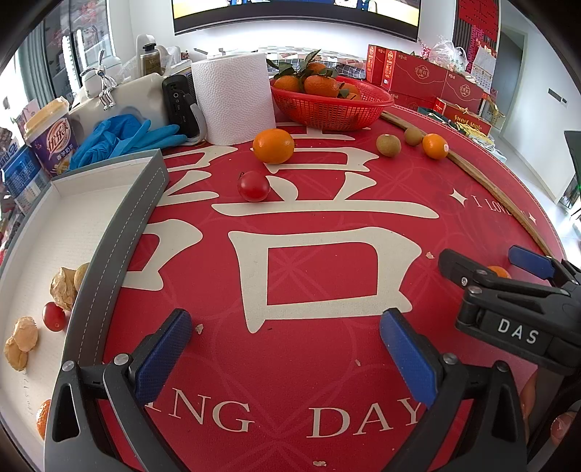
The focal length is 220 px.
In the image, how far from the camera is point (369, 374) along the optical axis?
9.5 centimetres

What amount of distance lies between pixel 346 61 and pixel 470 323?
164.9 cm

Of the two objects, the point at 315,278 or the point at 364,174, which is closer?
the point at 315,278

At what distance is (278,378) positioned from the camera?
9.6 centimetres

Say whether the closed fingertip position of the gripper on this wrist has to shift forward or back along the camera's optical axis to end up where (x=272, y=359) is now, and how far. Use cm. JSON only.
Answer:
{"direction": "back", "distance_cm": 2.9}

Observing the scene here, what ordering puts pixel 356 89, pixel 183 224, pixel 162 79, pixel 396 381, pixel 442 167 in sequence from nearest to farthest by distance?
pixel 396 381 < pixel 183 224 < pixel 162 79 < pixel 442 167 < pixel 356 89

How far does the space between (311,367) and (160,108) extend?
294 millimetres

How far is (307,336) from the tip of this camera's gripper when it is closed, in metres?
0.03

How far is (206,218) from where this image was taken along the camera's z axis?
0.515ft

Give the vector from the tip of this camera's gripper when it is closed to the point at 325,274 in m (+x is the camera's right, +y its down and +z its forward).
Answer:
(0.024, -0.019, -0.001)

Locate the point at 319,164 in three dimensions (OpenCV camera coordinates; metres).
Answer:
(0.032, -0.078, 0.196)

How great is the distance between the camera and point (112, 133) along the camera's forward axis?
0.18m

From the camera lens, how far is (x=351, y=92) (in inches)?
9.65

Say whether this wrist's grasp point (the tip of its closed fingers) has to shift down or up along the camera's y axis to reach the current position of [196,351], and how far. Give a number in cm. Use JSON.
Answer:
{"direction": "down", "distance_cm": 2.0}

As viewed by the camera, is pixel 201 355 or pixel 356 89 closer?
pixel 201 355

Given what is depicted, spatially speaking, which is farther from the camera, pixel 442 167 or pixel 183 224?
pixel 442 167

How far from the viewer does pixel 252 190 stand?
15.3cm

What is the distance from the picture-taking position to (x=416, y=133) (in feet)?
0.71

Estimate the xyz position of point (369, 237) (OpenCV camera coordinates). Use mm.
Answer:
(58, -7, 145)

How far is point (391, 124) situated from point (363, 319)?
0.999 feet

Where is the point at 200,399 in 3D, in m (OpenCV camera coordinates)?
(-0.042, 0.076, 0.087)

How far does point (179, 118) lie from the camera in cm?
21.1

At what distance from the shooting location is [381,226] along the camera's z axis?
0.497ft

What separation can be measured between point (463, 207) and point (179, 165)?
0.964ft

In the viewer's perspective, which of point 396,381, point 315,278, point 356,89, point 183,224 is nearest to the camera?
point 396,381

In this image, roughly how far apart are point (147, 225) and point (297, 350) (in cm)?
14.5

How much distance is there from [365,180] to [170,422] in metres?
0.23
